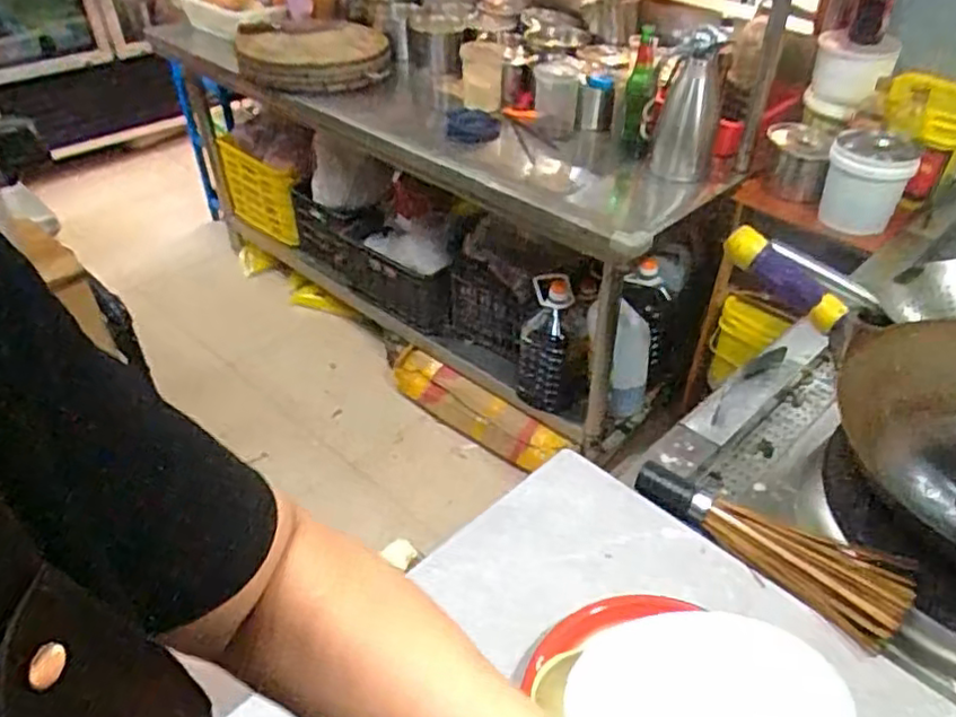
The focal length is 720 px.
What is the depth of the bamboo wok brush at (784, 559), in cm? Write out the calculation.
Edges: (649, 461), (897, 631)
Actual span parallel to the image plane ~ 32.4 cm
Span in pixels = sqrt((897 - 649)**2 + (631 - 461)**2) = 301 px
Distance from the camera = focal length * actual span / span in pixels = 720 * 32.4 / 301 = 77.5 cm
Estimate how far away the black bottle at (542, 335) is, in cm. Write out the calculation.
Edges: (551, 273), (543, 411)
Actual span parallel to the image plane ~ 34.3 cm
Span in pixels = sqrt((551 - 543)**2 + (411 - 273)**2) = 138 px
Distance from the camera = focal length * actual span / span in pixels = 720 * 34.3 / 138 = 179.0 cm
